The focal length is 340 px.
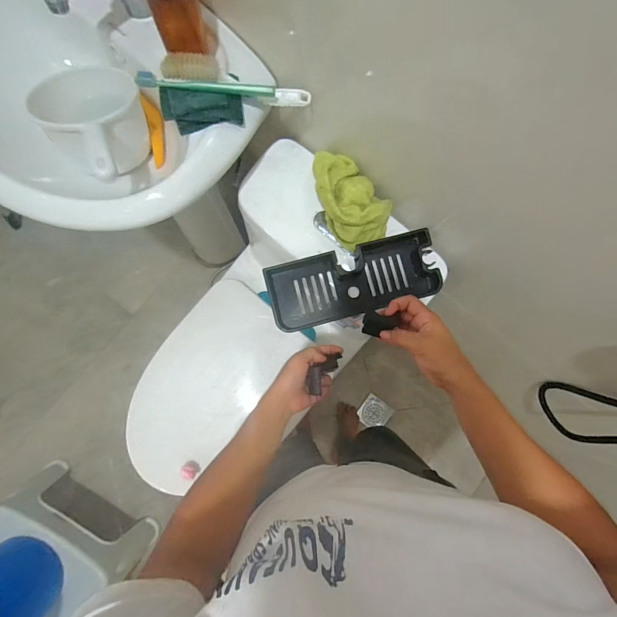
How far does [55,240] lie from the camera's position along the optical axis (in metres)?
1.259

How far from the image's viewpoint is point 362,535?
0.217 metres

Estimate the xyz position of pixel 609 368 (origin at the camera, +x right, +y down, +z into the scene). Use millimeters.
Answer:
(531, 106, 603)

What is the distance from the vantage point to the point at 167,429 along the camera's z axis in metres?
0.790

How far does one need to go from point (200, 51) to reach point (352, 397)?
1115 mm

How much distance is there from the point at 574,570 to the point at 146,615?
26.5 cm

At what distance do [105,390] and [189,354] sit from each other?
600mm

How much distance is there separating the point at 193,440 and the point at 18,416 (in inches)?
36.28

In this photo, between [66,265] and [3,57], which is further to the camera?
[66,265]

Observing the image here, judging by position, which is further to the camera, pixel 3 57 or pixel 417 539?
pixel 3 57

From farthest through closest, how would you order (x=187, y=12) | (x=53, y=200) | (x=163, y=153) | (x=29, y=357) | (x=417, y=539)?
(x=29, y=357) → (x=163, y=153) → (x=53, y=200) → (x=187, y=12) → (x=417, y=539)

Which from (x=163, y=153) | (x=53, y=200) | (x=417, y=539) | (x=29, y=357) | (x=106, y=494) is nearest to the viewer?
(x=417, y=539)

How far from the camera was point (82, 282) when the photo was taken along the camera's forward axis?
127.9 centimetres

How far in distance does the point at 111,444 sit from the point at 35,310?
0.566 meters

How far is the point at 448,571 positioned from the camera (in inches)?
7.88

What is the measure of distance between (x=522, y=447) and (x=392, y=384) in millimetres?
926

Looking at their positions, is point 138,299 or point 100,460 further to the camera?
point 138,299

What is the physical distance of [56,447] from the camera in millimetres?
1180

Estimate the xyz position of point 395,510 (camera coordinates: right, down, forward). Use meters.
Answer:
(0.060, 0.140, 0.237)

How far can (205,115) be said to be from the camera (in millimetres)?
473

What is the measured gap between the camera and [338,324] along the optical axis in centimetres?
87.1

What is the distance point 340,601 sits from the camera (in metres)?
0.175

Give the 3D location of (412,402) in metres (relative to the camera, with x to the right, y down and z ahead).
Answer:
(0.381, 0.345, 1.252)
